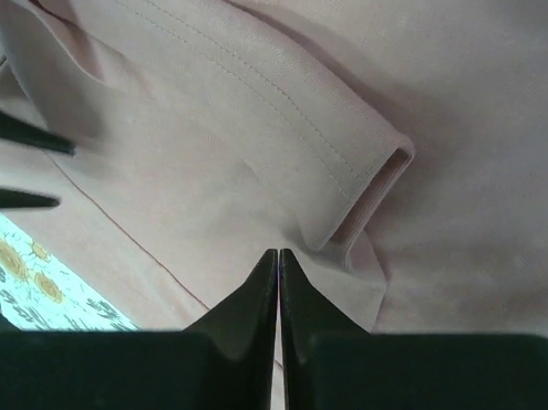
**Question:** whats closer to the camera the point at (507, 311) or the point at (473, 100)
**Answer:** Between the point at (507, 311) and the point at (473, 100), the one more in the foreground is the point at (473, 100).

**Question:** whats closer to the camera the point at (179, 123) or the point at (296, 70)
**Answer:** Between the point at (179, 123) and the point at (296, 70), the one more in the foreground is the point at (296, 70).

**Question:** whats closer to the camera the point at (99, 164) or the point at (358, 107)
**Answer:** Between the point at (99, 164) and the point at (358, 107), the one more in the foreground is the point at (358, 107).

